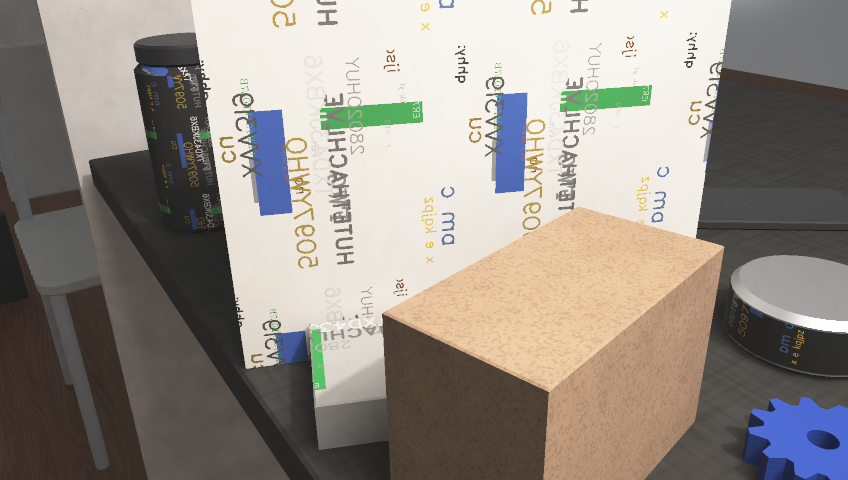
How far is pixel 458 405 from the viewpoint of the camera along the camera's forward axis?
9.78 inches

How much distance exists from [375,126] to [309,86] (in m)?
0.04

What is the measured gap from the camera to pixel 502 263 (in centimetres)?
29.5

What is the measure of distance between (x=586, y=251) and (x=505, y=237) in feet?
0.30

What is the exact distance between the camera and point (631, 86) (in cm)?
37.2

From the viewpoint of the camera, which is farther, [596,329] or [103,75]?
[103,75]

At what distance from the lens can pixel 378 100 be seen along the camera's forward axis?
13.68 inches

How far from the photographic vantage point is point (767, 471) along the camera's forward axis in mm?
302

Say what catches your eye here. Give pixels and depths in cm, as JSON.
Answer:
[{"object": "jar", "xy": [178, 132], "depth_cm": 52.6}]

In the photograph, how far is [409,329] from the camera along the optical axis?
0.831 feet

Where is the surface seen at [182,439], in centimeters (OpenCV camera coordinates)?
(-32.7, 27.0, 96.5)

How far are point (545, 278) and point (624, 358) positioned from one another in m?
0.04

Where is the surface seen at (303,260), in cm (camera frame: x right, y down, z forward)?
(-6.3, 1.1, 37.4)

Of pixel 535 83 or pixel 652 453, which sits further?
pixel 535 83

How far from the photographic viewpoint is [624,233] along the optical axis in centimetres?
31.9

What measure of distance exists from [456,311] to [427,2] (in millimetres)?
156

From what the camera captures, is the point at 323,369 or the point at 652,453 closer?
the point at 652,453

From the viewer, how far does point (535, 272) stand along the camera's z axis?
0.941ft
